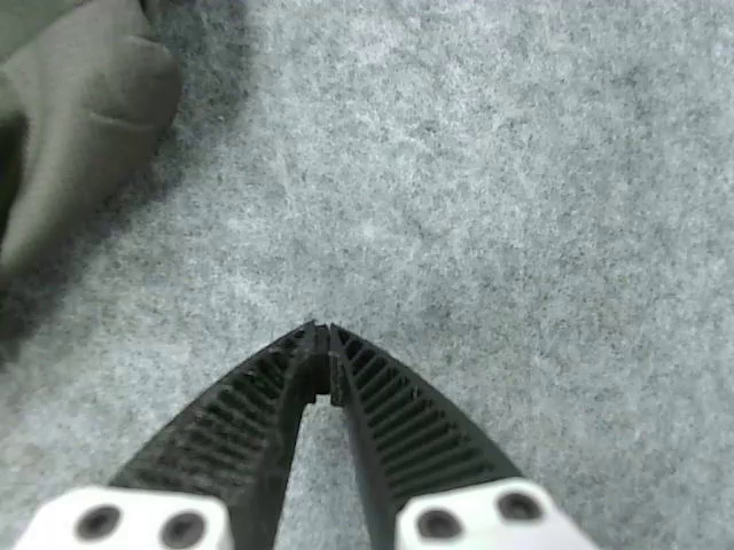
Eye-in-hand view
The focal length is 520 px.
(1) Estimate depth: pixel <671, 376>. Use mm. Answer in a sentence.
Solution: In this image, the depth of pixel <671, 376> is roughly 161 millimeters.
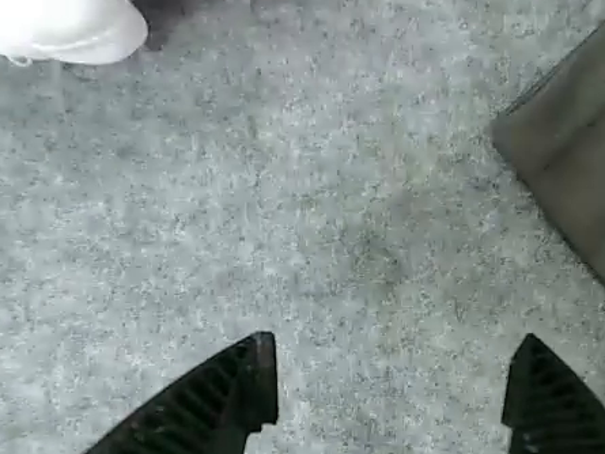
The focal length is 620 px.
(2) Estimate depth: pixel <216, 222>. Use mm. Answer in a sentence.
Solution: In this image, the depth of pixel <216, 222> is roughly 182 millimeters.
